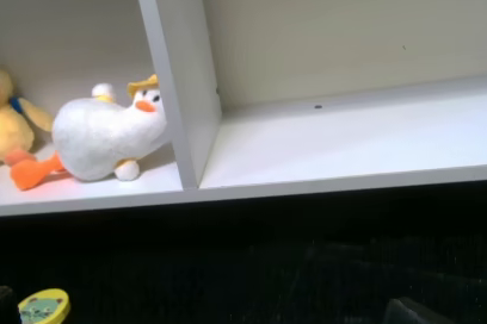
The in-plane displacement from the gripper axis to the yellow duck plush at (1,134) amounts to 237 millimetres to the left and 91 millimetres down.
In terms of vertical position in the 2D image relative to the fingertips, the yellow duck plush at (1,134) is further up.
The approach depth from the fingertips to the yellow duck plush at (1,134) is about 332 millimetres.
